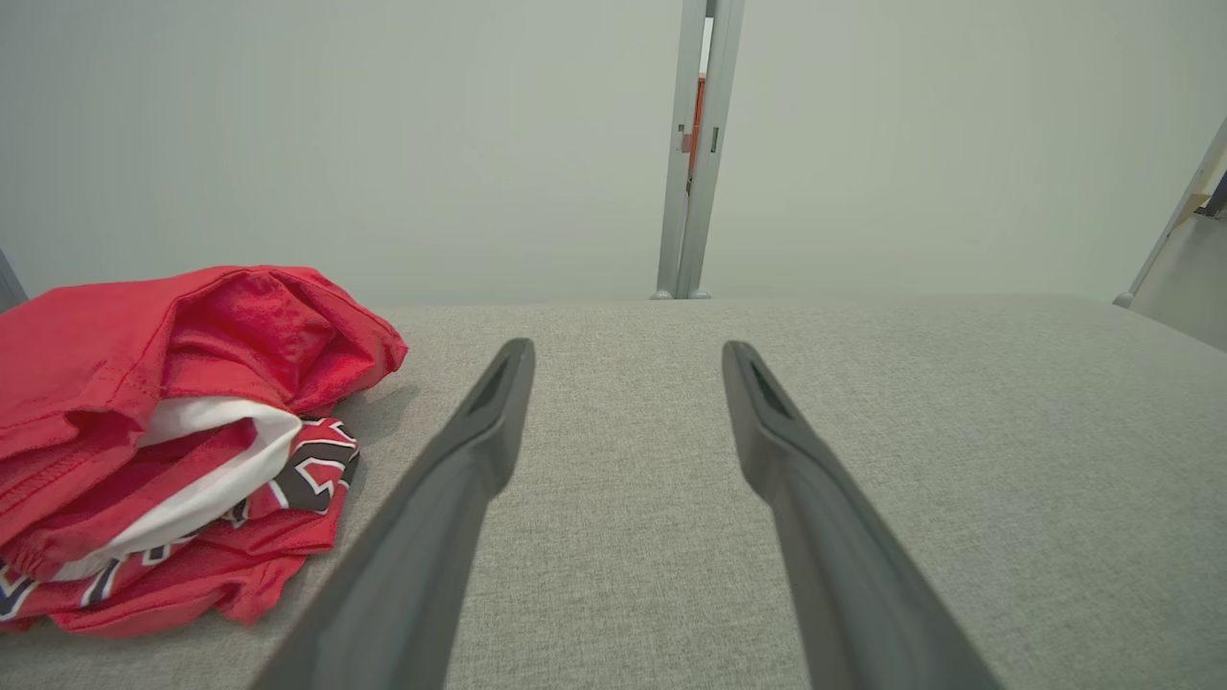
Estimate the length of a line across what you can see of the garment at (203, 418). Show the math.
True span ≈ 14.4 cm
Opposite edges: (203, 269), (203, 612)
Span in pixels = 612 − 269 = 343 px
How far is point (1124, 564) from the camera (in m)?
0.228
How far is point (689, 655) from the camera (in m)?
0.188
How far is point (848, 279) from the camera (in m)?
0.824
